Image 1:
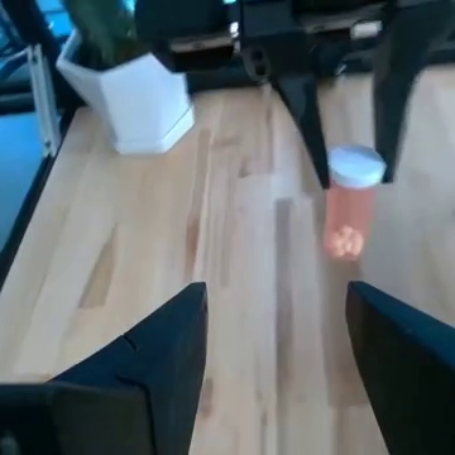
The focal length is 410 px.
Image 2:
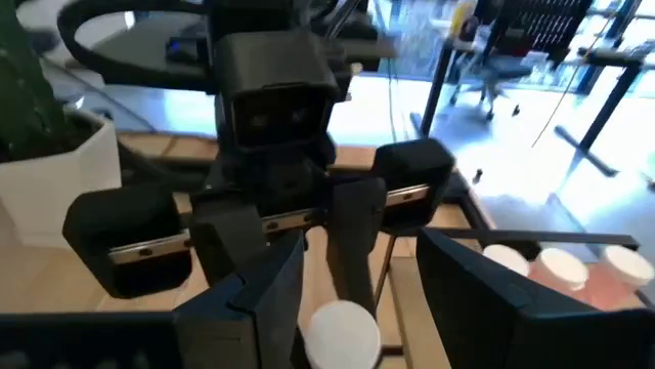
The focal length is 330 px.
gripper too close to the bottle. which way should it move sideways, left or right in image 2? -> left
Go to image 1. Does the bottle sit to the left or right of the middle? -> right
